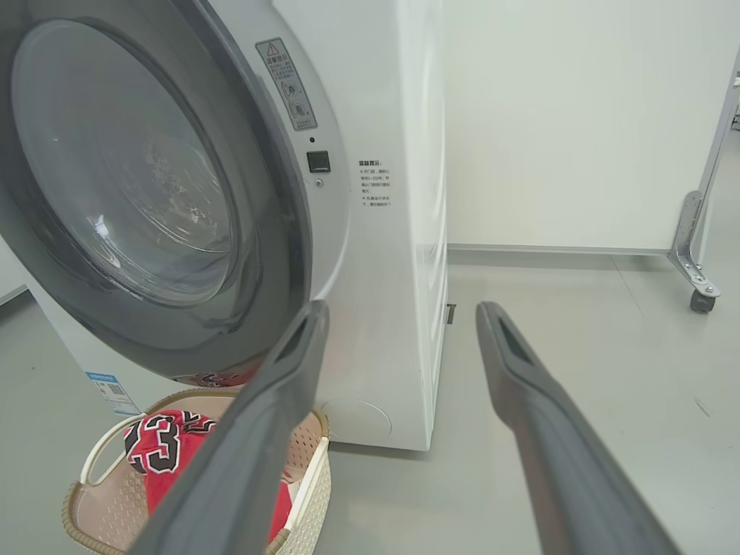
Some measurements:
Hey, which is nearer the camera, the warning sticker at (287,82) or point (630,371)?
warning sticker at (287,82)
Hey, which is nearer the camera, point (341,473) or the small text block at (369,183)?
small text block at (369,183)
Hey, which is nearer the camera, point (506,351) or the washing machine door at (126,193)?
point (506,351)
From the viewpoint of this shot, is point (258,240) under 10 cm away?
No
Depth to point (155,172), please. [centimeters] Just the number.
45.3
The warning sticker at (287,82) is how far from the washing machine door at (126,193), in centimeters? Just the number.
29.1
